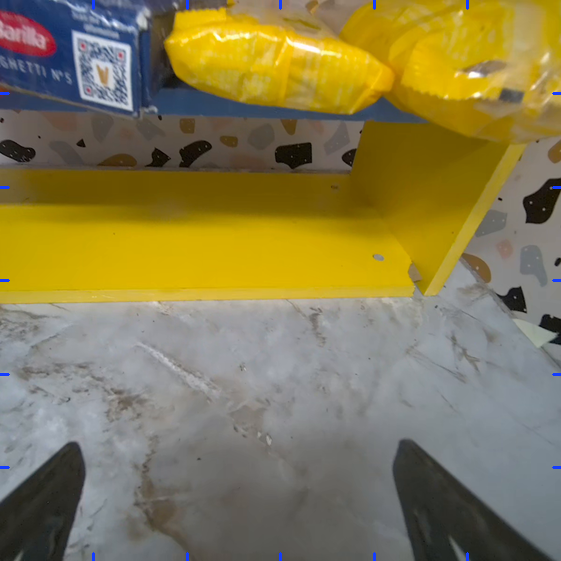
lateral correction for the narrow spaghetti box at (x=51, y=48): left
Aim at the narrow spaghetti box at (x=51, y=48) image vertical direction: up
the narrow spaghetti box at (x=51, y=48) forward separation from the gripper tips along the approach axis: 71 mm
